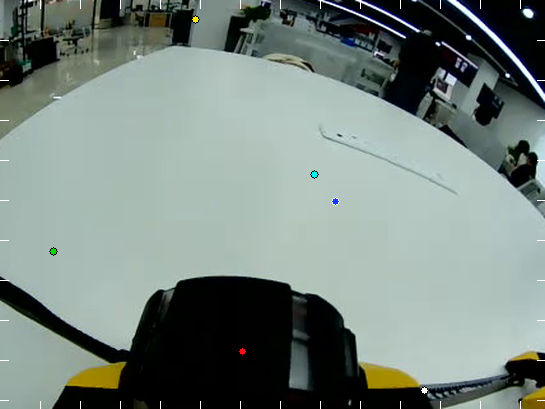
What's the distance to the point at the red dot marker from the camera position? I'd say 62 millimeters.
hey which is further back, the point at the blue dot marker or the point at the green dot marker I think the point at the blue dot marker.
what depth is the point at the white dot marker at Roughly 127 millimeters from the viewpoint.
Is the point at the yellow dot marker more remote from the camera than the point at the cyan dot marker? yes
